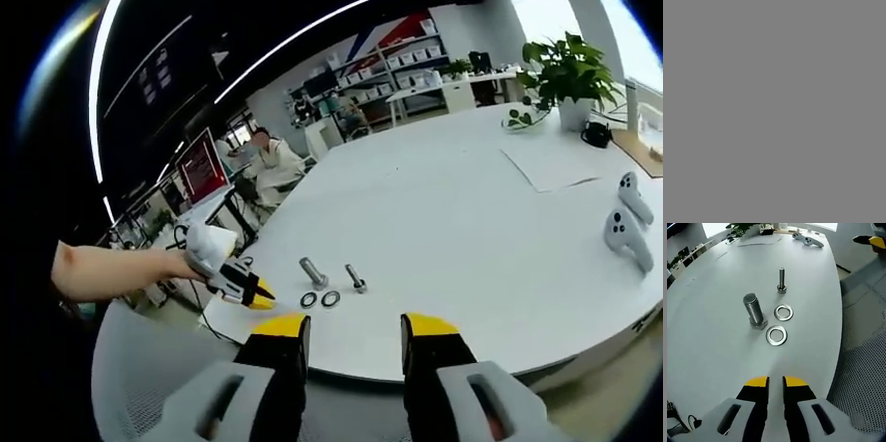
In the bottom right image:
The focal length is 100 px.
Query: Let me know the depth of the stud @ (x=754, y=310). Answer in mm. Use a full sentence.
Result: Measured from the camera, the stud @ (x=754, y=310) is 127 millimeters away.
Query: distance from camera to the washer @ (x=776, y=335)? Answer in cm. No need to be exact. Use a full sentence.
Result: The range from the camera to the washer @ (x=776, y=335) is 17 centimeters.
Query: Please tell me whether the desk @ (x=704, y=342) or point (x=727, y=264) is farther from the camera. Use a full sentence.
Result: Depth comparison of the desk @ (x=704, y=342) and point (x=727, y=264): the farther is point (x=727, y=264).
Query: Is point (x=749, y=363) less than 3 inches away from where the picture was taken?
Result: No.
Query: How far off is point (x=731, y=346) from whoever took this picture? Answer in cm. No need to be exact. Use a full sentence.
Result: Looking through the camera, point (x=731, y=346) is about 16 centimeters away.
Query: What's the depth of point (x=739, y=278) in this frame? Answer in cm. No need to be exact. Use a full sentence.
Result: The z-distance from the camera to point (x=739, y=278) is 23 centimeters.
